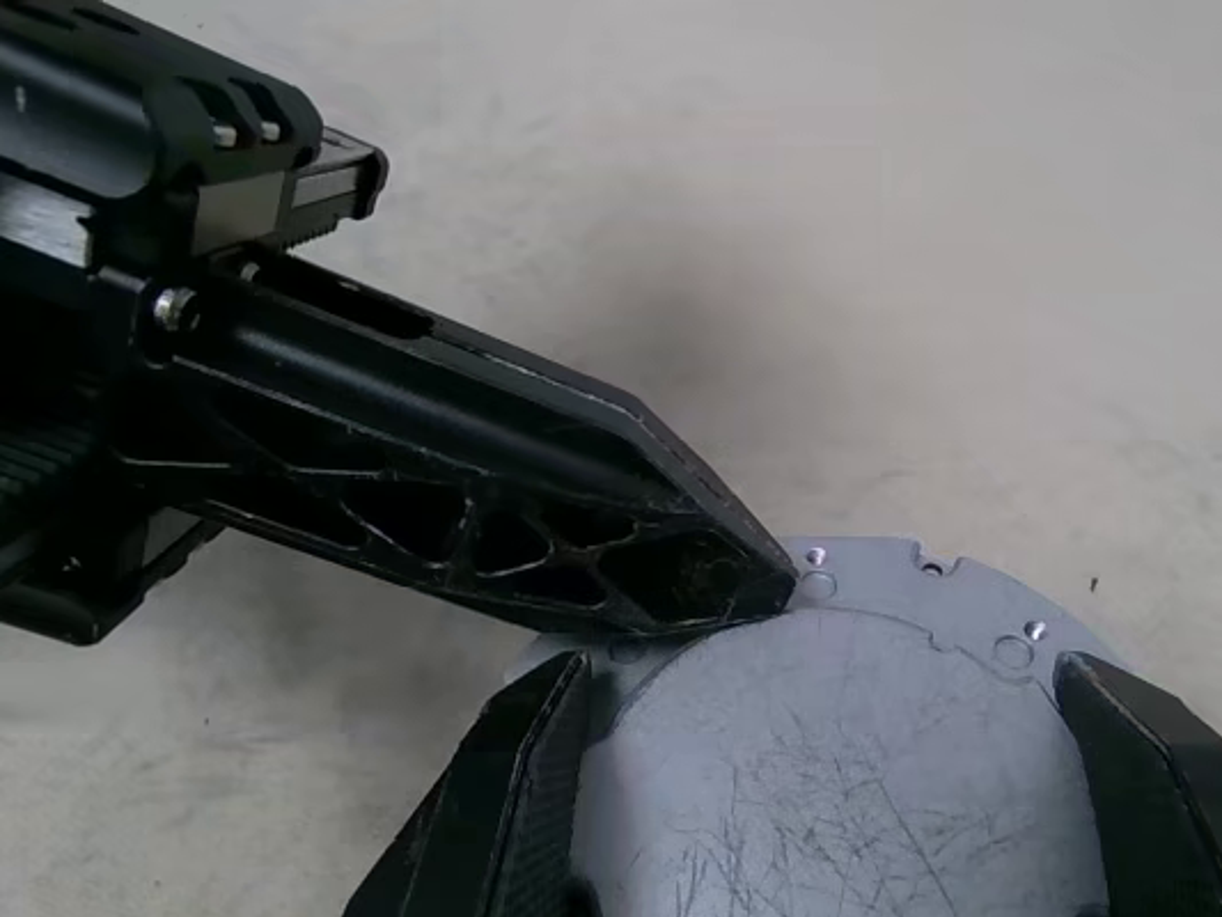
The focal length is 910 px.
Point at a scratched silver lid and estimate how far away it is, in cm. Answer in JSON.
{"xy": [837, 853], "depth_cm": 9.2}
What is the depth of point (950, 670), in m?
0.106
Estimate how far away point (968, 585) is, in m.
0.115
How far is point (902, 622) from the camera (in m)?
0.110
